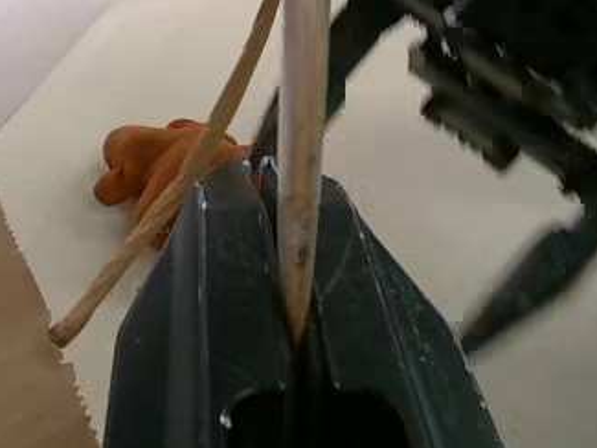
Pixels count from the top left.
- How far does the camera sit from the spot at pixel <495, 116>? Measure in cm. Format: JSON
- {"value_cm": 21.4}
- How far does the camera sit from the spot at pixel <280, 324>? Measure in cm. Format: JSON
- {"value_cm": 6.5}
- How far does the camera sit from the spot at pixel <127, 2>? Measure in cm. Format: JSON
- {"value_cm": 58.0}
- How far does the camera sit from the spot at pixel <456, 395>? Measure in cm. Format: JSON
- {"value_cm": 6.5}
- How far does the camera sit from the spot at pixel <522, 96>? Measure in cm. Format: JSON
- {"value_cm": 20.2}
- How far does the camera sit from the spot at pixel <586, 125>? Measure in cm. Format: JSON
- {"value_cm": 20.4}
